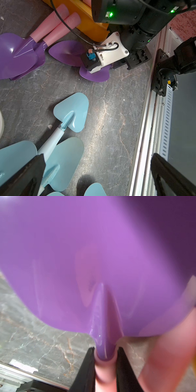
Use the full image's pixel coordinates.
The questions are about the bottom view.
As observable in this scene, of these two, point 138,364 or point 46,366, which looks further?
point 46,366

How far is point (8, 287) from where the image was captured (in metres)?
0.075

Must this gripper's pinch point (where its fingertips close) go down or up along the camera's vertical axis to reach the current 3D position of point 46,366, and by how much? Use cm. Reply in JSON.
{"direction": "down", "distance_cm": 4.4}

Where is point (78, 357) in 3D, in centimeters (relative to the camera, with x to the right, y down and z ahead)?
(-2.2, 6.9, 13.1)

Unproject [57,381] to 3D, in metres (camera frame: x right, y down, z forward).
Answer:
(-0.068, 0.138, 0.196)

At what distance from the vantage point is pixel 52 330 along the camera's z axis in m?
0.101

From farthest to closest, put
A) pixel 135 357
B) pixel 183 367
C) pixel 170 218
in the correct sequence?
pixel 135 357
pixel 183 367
pixel 170 218

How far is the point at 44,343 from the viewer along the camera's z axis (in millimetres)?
117

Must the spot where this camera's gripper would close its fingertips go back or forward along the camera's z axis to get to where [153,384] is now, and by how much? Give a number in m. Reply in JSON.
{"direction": "back", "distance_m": 0.020}

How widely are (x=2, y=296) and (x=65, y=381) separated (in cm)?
18.0

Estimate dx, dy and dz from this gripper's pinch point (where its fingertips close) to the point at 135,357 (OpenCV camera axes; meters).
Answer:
(0.034, 0.014, 0.021)

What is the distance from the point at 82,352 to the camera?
0.122 m

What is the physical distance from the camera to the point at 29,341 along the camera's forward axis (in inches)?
4.64

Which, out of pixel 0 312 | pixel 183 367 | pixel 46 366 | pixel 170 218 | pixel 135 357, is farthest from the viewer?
pixel 46 366

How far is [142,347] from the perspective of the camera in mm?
104

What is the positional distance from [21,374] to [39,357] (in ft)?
0.287

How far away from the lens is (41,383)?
0.204m

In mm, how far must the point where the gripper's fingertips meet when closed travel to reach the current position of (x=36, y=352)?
87

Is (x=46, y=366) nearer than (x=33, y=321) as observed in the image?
No

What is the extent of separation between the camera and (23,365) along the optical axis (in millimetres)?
164

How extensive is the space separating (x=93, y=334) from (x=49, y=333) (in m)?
0.050

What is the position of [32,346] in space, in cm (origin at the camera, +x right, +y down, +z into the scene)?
(-7.0, 5.3, 12.5)

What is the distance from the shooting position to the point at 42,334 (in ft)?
0.353

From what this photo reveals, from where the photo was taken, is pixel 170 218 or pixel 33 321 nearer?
pixel 170 218

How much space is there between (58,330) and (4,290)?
48 millimetres

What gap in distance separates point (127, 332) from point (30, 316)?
77 millimetres
